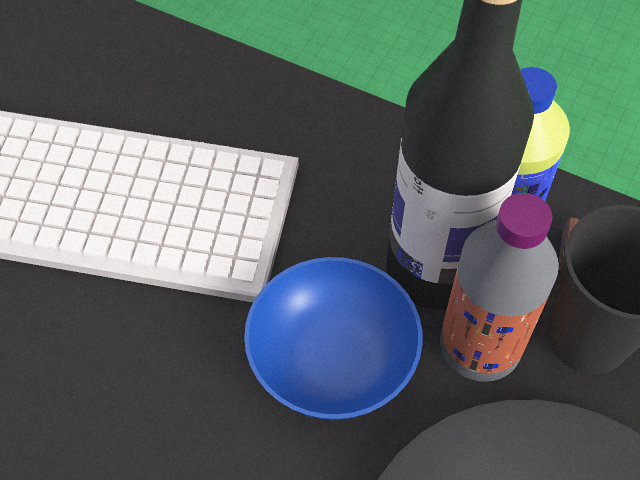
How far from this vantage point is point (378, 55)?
5.731 feet

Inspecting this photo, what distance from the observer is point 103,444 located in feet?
2.084

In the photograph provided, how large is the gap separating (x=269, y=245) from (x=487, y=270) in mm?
203

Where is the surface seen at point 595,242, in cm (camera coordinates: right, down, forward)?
(18.6, 0.2, 62.9)

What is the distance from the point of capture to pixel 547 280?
558 millimetres

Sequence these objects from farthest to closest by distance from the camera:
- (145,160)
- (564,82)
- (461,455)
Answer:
(564,82)
(145,160)
(461,455)

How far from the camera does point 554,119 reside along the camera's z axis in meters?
0.636

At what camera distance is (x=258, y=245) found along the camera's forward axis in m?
0.699

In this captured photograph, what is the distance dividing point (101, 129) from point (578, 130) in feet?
3.622

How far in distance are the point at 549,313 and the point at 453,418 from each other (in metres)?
0.121

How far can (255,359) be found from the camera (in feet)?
2.092

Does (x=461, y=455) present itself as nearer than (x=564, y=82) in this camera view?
Yes

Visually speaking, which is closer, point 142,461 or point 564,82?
point 142,461

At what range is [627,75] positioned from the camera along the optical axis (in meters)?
1.722

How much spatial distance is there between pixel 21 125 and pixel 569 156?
1.102 metres

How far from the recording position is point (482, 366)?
0.638 meters

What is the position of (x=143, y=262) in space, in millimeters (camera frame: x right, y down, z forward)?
(-131, 17, 691)
